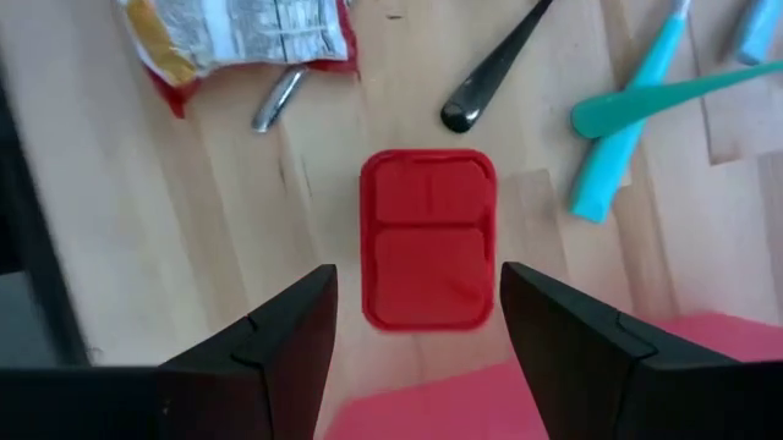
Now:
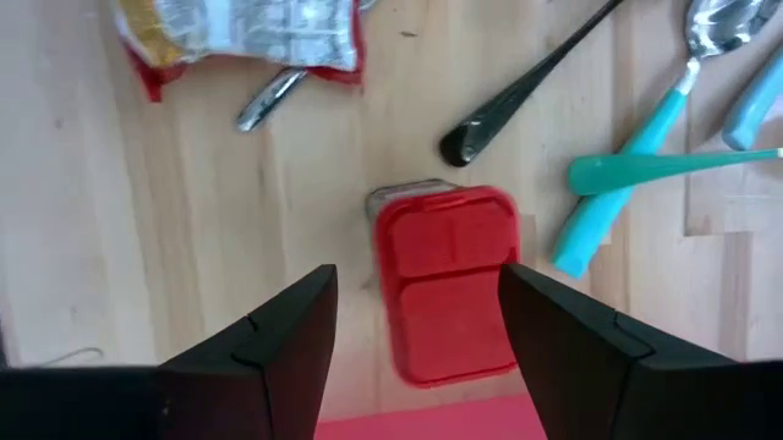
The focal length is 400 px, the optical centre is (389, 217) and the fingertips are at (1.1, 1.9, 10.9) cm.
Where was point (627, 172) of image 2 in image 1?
[633, 108]
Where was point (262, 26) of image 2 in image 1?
[258, 32]
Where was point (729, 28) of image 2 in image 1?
out of view
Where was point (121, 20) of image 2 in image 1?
[140, 48]
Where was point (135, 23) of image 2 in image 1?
[151, 51]
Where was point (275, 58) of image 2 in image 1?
[275, 59]
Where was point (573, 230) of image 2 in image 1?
[588, 174]
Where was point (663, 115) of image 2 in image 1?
[663, 43]
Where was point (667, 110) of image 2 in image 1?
[666, 38]
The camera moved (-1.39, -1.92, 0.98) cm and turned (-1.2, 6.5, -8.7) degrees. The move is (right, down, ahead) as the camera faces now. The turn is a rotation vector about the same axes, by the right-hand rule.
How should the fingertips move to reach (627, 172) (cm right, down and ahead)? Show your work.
Match in image 1: (633, 108)
Lens distortion: small
With the camera's turn undone = (633, 108) rotated by (1.2, -6.5, 8.7) degrees = (589, 139)
Parallax in x = 589 − 627 = -38 px
Pixels from centre = 589 − 389 = 200 px
Depth = (focal length × move right − pixels from centre × move ahead) ÷ parallax = (400 × (-1.39) − 200 × 0.98) ÷ (-38) = (-556 − 196) ÷ (-38) = -752 ÷ (-38) = 19.8 cm
Right of the camera = (x − centre x) × depth ÷ focal length = (627 − 389) × 19.8 ÷ 400 = 11.8 cm
Down from the camera = (y − centre y) × depth ÷ focal length = (172 − 217) × 19.8 ÷ 400 = -2.2 cm
Offset = (right, down, depth) − fingertips = (11.8, -2.2, 19.8) − (1.1, 1.9, 10.9) = (10.7, -4.1, 8.9) cm
Would closing now pinch that exact spot? no
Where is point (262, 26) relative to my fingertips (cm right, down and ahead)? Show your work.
Match in image 1: (258, 32)
Lens distortion: small
With the camera's turn undone = (258, 32) rotated by (1.2, -6.5, 8.7) degrees = (236, -8)
Parallax in y = -8 − 26 = -34 px
Pixels from centre = -8 − 217 = -225 px
Depth = (focal length × move down − pixels from centre × move ahead) ÷ parallax = (400 × (-1.92) − (-225) × 0.98) ÷ (-34) = (-768 − (-220.5)) ÷ (-34) = -547.5 ÷ (-34) = 16.1 cm
Right of the camera = (x − centre x) × depth ÷ focal length = (262 − 389) × 16.1 ÷ 400 = -5.1 cm
Down from the camera = (y − centre y) × depth ÷ focal length = (26 − 217) × 16.1 ÷ 400 = -7.7 cm
Offset = (right, down, depth) − fingertips = (-5.1, -7.7, 16.1) − (1.1, 1.9, 10.9) = (-6.2, -9.6, 5.2) cm
Would closing now pinch that exact spot? no
